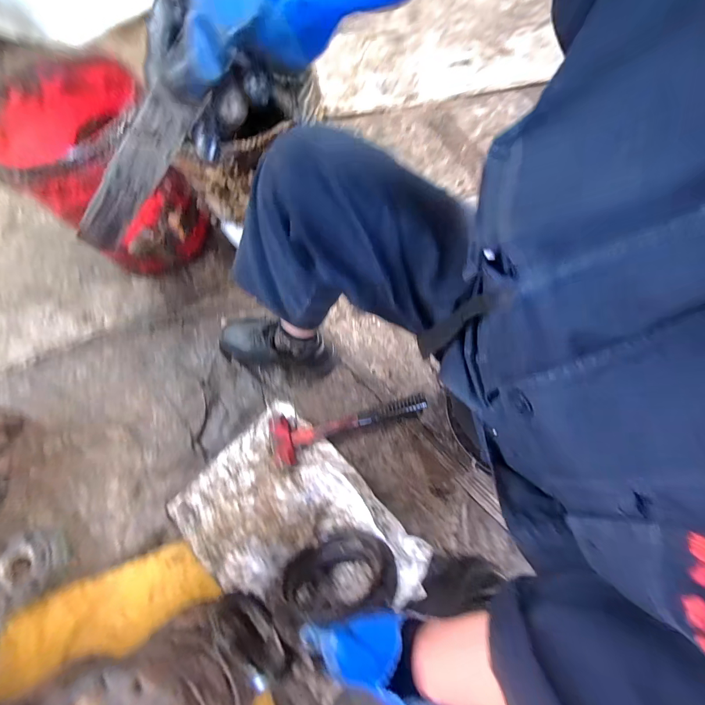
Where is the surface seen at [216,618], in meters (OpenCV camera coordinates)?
(-0.206, 0.404, 0.525)

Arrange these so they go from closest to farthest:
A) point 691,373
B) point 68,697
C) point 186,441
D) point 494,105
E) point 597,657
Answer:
1. point 691,373
2. point 597,657
3. point 68,697
4. point 186,441
5. point 494,105

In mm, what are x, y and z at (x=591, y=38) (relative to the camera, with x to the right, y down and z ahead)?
(124, -163, 180)

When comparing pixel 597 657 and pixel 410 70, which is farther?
pixel 410 70

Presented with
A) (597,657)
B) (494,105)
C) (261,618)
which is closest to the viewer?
(597,657)

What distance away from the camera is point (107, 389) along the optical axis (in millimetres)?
774

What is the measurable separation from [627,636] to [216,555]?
0.613 metres

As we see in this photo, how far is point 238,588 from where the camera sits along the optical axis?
2.045 feet

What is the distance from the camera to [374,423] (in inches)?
28.22

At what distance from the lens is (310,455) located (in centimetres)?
70.1

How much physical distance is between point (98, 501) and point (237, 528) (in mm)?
308

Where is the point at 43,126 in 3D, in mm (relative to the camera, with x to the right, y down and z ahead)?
(-639, -468, 716)

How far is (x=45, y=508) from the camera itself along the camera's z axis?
0.694m

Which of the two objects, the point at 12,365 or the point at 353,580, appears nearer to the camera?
the point at 353,580

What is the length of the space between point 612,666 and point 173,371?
829 mm

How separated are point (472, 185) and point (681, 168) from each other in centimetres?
87.0

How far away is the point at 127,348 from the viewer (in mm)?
803

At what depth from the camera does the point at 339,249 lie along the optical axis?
1.317 ft

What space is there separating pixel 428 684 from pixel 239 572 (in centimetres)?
41.5

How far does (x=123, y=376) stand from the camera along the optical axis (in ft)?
2.578

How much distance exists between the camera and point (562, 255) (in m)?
0.188

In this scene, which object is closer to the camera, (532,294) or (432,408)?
(532,294)

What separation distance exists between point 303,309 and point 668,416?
1.440ft
